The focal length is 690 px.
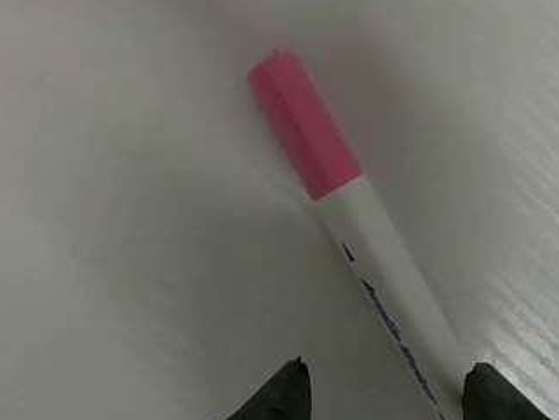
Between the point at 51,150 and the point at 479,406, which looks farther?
the point at 51,150

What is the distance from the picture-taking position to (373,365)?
0.515ft

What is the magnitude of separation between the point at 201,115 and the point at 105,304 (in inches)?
1.88

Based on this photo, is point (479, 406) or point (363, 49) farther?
point (363, 49)

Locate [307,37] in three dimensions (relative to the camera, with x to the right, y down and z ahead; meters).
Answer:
(0.007, -0.037, 0.154)

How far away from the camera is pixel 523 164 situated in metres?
0.151

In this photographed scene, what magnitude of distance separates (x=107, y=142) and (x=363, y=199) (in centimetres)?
5.7

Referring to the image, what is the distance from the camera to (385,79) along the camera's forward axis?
153 millimetres

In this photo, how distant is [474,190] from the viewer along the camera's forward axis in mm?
152

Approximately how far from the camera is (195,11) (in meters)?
0.157

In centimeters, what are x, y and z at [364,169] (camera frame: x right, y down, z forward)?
(1.9, -0.9, 15.5)

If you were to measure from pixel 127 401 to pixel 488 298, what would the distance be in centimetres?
8.7

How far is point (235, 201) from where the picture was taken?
0.158 metres

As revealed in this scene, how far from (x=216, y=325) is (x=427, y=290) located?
0.161 feet

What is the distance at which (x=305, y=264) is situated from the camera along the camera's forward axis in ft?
0.516

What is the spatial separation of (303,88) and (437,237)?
0.145 feet

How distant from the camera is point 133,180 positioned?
16.0 cm

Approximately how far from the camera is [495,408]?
10.7cm

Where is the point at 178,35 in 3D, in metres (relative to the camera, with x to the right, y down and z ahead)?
(-0.021, -0.037, 0.157)

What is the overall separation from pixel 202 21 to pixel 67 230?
55 millimetres

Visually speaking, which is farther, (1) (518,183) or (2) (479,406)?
(1) (518,183)
